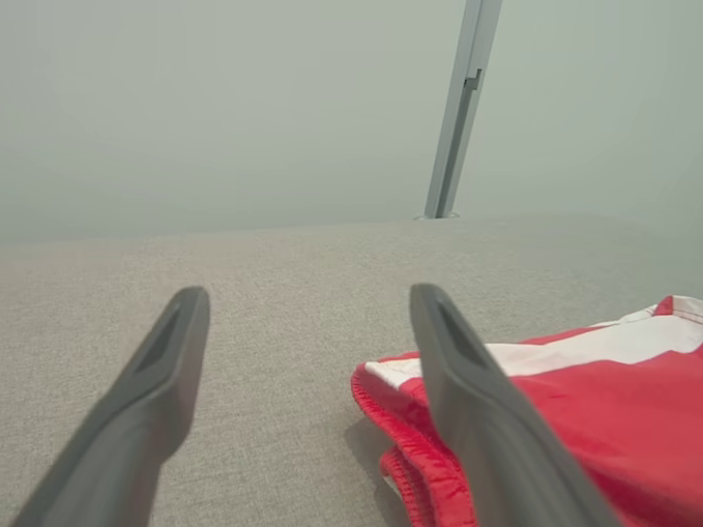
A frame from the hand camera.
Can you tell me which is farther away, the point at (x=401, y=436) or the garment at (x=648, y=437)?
garment at (x=648, y=437)
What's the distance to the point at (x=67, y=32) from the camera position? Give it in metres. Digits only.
0.593
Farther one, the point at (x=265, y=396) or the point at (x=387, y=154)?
point at (x=387, y=154)
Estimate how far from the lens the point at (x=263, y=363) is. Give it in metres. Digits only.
0.304
